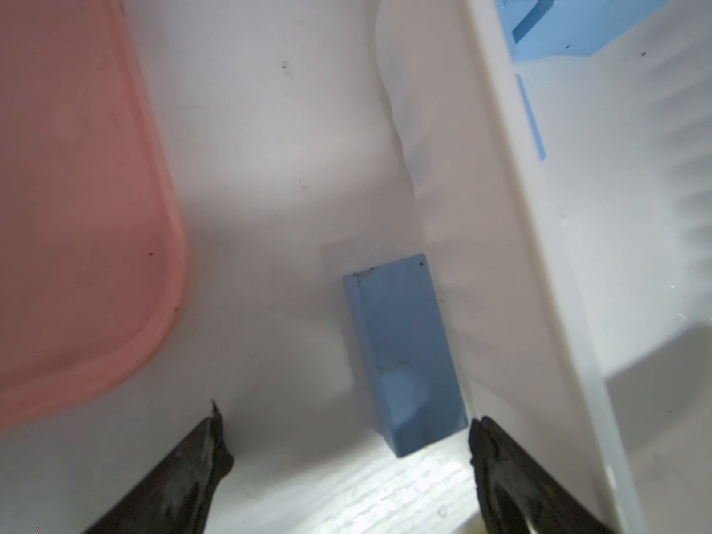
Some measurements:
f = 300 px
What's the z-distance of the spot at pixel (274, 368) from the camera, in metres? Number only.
0.106
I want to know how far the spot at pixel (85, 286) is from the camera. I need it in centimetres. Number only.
8.9
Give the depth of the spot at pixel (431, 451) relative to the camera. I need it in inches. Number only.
4.8
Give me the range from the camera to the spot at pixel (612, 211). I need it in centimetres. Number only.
14.9
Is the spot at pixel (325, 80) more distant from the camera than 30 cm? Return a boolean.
false
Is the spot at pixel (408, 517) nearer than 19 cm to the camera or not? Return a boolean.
true
